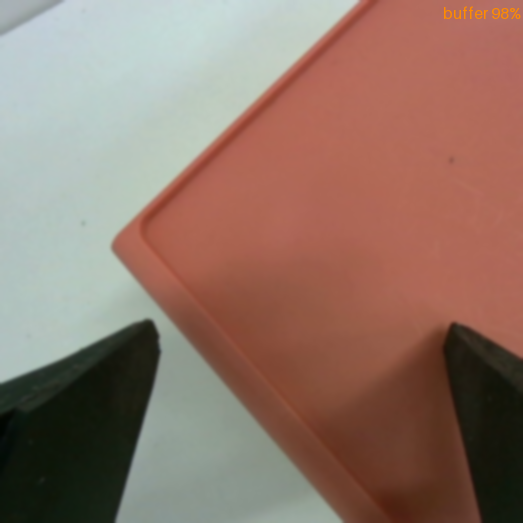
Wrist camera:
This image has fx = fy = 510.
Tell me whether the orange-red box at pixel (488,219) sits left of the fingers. Nope
